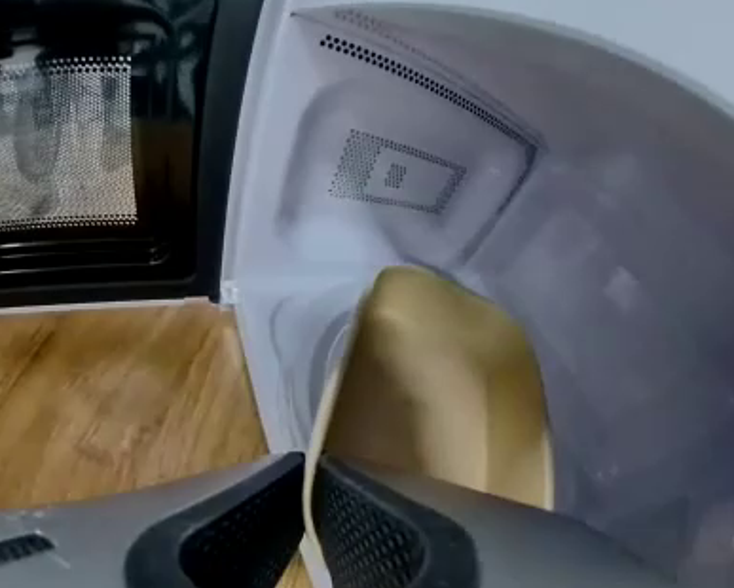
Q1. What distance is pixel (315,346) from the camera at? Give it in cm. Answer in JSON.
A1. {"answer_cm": 18.4}

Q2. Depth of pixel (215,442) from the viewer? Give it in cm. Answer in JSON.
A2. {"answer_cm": 14.9}

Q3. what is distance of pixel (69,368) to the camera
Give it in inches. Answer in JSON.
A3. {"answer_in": 5.0}

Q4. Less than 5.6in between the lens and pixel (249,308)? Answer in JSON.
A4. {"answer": false}

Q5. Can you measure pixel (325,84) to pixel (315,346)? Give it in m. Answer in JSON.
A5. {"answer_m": 0.150}

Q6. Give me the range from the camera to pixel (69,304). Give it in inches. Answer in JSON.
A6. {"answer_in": 5.6}

